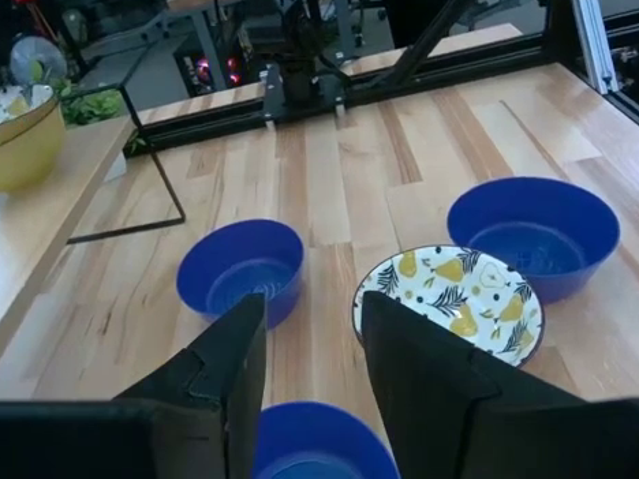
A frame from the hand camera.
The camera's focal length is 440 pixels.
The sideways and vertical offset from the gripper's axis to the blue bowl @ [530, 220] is 8.7 in right and 2.6 in down.
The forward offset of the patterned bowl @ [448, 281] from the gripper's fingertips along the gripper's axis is 8.7 in.
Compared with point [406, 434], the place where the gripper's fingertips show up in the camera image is higher.
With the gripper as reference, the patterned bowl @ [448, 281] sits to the right.
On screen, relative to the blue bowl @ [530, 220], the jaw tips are lower.
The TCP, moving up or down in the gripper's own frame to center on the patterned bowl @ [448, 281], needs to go 3.8 in down.
